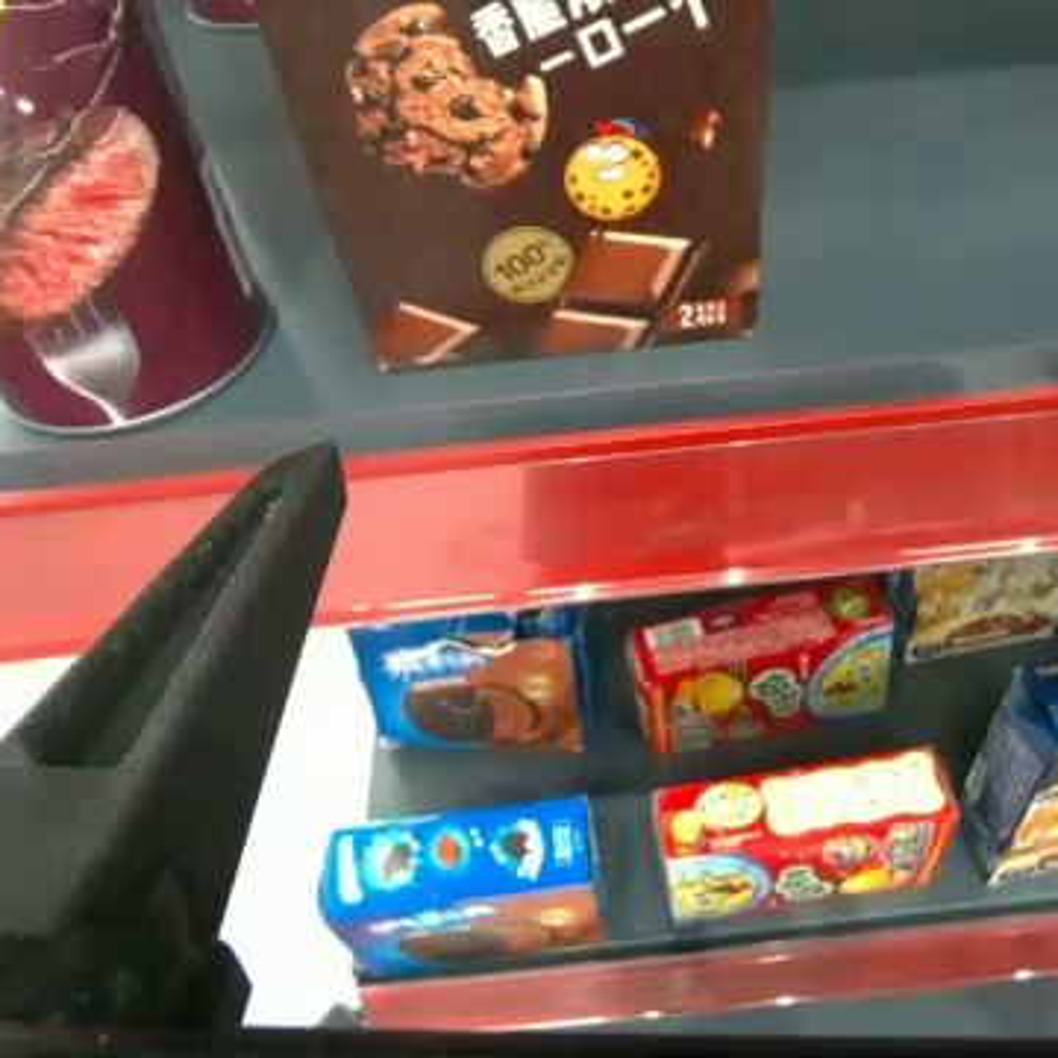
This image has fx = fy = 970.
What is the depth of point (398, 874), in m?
0.451
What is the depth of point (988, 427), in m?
0.205
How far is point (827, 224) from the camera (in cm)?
24.5
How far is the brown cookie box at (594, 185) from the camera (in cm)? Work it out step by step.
Actual size ≈ 8.6 cm
Edges: (315, 185), (762, 185)
Apparent size = 762 − 315 = 447 px
Distance from the camera = focal length × actual size / apparent size = 970 × 8.6 / 447 = 18.7 cm
